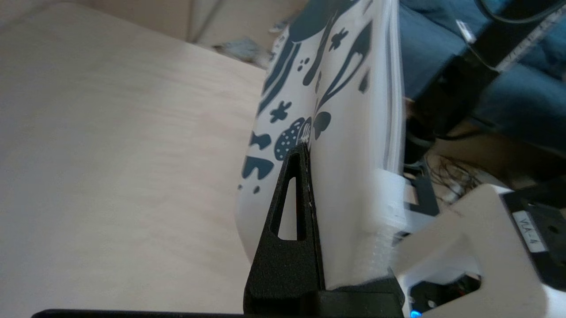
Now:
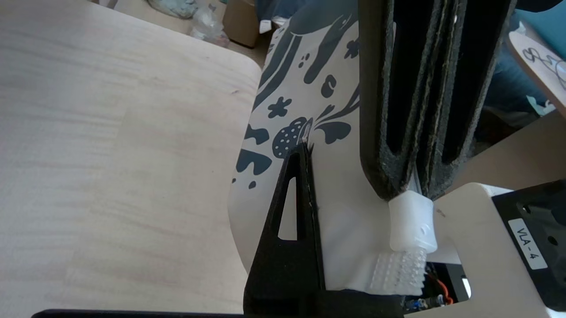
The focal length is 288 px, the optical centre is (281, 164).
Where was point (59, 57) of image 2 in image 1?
[162, 76]
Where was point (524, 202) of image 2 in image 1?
[529, 198]
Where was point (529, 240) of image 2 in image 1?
[530, 228]
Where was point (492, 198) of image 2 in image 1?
[500, 196]
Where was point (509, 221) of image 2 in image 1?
[513, 213]
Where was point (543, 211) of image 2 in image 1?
[550, 209]
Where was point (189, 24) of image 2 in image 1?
[249, 66]
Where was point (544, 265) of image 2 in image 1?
[543, 248]
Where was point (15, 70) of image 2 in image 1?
[137, 82]
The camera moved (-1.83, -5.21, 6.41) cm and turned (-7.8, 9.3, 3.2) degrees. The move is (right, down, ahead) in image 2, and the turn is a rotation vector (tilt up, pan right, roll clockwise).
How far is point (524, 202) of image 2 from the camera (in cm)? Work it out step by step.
In image 1: (529, 198)
Lens distortion: too large to triangulate
Estimated depth ≈ 24.4 cm
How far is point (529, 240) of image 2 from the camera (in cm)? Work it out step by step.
In image 1: (530, 228)
Lens distortion: too large to triangulate
Estimated depth ≈ 22.7 cm
